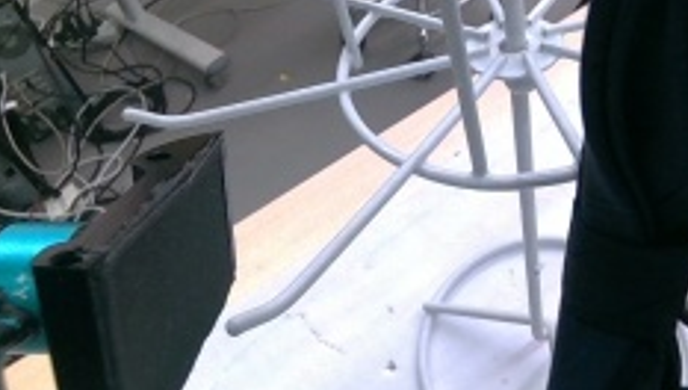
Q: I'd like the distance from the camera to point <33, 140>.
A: Approx. 1.597 m
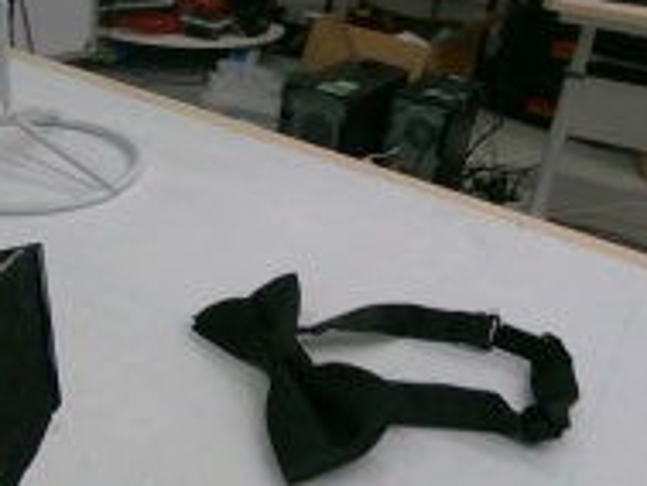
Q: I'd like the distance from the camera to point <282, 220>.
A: Approx. 0.400 m
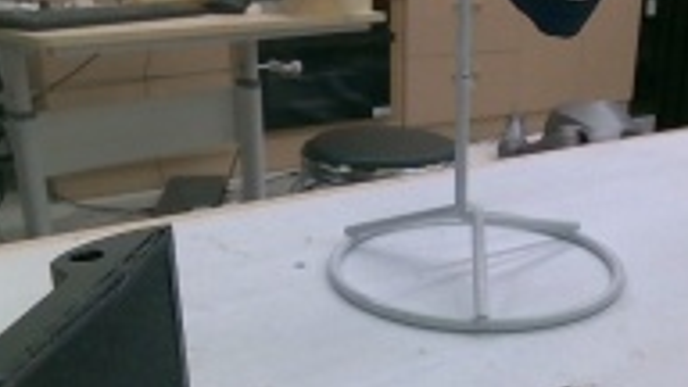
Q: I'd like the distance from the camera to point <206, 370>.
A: Approx. 0.282 m
